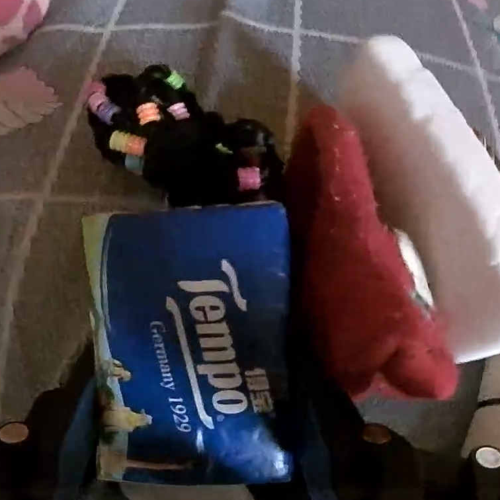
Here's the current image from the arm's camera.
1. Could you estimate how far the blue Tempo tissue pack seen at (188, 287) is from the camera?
9.4 cm from the camera.
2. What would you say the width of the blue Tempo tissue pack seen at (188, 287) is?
I'd estimate 4.6 cm.
